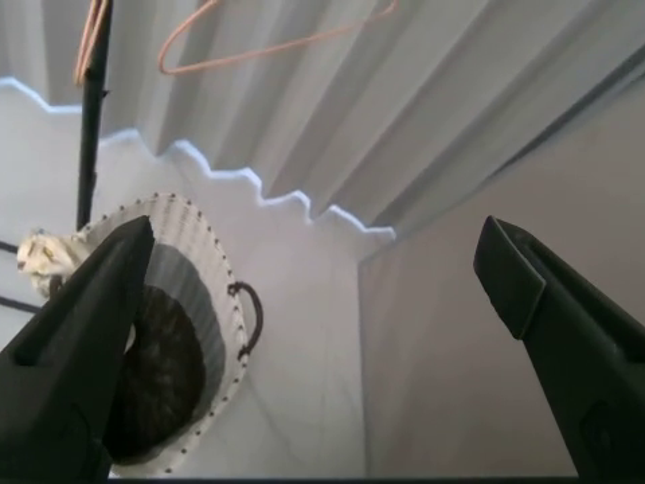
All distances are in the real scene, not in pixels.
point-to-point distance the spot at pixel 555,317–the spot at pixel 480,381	0.98 m
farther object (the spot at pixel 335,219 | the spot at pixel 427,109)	The spot at pixel 335,219
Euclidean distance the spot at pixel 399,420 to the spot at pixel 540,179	0.73 m
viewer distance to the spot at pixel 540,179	1.14 m
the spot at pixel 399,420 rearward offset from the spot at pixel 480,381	0.16 m
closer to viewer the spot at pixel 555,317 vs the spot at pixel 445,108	The spot at pixel 555,317
